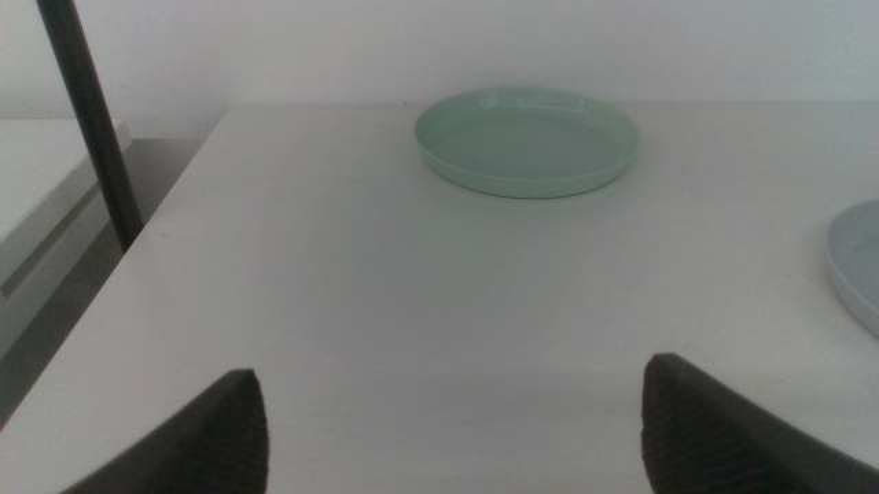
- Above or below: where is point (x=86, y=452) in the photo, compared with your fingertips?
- below
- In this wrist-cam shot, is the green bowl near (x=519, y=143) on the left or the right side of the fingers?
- right
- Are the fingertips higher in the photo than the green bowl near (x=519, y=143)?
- no
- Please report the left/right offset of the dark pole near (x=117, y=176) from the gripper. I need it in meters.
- 0.221 meters to the left
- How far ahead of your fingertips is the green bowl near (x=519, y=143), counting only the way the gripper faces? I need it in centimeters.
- 44.0 centimeters
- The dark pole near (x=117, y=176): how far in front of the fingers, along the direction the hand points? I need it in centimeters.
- 31.4 centimeters
